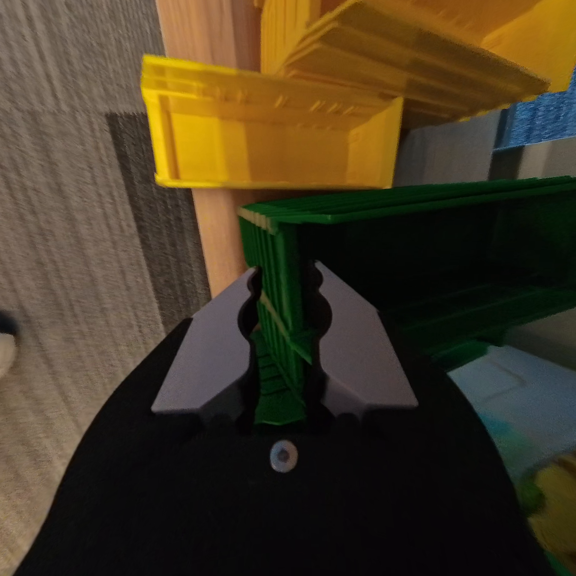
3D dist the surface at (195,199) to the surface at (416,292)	33.2 cm.
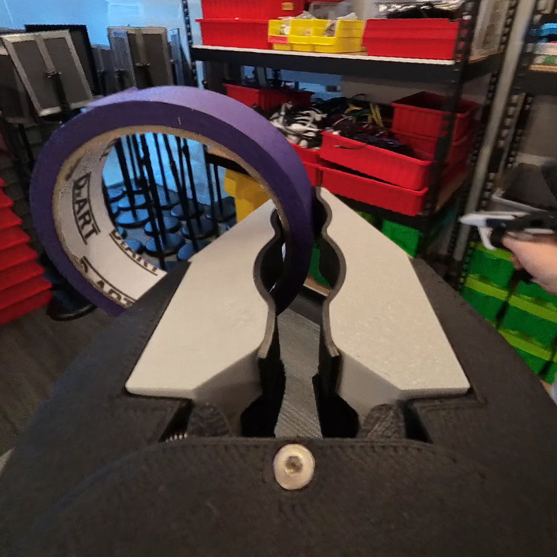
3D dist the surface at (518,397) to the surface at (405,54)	118.4 cm.
